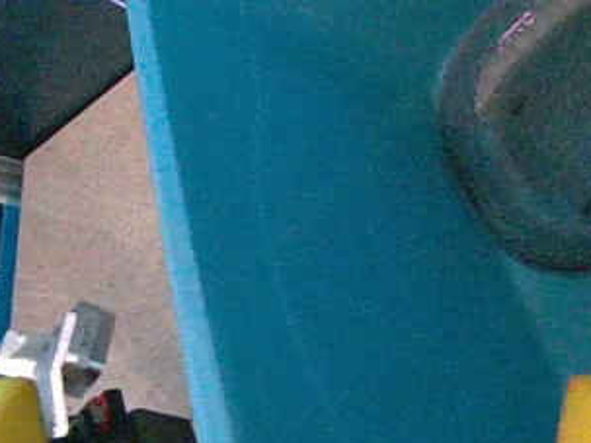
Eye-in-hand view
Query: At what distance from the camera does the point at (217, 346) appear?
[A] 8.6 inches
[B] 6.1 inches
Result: A
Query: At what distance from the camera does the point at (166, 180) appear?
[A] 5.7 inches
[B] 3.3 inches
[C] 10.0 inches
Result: C
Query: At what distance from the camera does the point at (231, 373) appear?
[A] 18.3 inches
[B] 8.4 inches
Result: B
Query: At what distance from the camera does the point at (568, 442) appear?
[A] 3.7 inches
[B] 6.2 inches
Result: A
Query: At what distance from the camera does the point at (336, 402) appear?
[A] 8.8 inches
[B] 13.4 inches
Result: A
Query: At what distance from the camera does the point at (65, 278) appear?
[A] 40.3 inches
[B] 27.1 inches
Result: B
